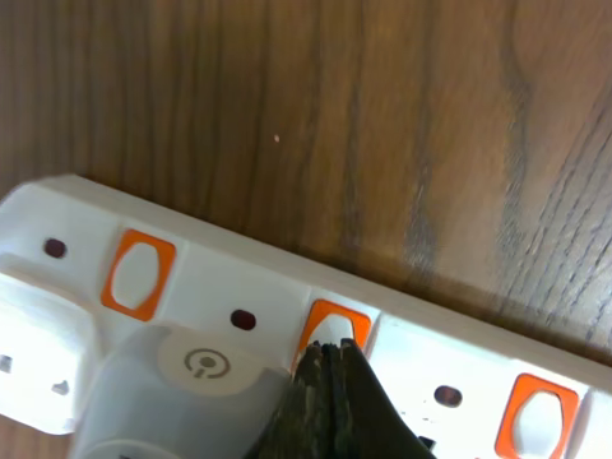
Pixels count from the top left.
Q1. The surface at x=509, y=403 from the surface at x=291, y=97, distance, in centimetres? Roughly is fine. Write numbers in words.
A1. Ten centimetres.

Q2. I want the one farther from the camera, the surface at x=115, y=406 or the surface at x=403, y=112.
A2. The surface at x=403, y=112.

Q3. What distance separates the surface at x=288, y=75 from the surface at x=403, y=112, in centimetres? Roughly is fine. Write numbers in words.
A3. Three centimetres.

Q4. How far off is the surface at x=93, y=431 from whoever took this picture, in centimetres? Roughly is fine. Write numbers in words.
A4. Eight centimetres.

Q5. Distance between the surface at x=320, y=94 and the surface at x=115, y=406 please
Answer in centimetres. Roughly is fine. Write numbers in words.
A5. Nine centimetres.

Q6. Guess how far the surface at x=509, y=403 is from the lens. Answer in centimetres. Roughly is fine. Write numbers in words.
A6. Ten centimetres.

